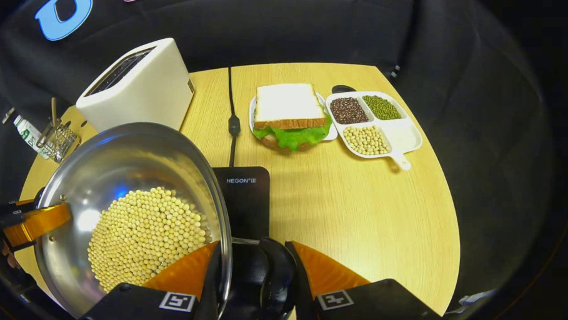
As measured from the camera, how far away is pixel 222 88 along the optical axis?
41.7 centimetres

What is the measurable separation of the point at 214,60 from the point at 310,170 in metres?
0.550

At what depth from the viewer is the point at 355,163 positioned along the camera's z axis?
11.25 inches

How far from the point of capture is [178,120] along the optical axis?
32.9 cm

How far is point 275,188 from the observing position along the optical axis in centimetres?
26.6

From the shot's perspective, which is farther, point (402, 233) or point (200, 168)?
point (402, 233)

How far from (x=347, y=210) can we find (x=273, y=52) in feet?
1.936

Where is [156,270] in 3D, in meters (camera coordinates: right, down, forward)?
(-0.119, 0.126, 0.142)

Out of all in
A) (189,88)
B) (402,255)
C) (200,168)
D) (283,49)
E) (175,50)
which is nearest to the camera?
(200,168)

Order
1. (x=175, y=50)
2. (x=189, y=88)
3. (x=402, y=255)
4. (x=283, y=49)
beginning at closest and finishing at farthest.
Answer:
(x=402, y=255) < (x=175, y=50) < (x=189, y=88) < (x=283, y=49)

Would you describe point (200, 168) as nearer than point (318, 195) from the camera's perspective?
Yes

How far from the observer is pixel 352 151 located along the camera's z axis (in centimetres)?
28.2

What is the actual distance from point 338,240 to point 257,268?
10.6 centimetres

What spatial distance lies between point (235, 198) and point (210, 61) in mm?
583

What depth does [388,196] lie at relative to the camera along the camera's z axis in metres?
0.252

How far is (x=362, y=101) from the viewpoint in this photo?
0.340 metres

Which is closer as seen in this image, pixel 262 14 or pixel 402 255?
pixel 402 255

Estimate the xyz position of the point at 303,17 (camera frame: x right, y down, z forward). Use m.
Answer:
(0.083, -0.488, 0.475)

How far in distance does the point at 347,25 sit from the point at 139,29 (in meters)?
0.674

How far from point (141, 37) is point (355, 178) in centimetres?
73.3

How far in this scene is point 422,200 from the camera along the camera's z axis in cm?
24.2

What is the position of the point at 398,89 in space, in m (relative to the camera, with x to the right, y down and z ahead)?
(0.505, -0.330, 0.724)

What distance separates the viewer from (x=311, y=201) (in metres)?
0.253
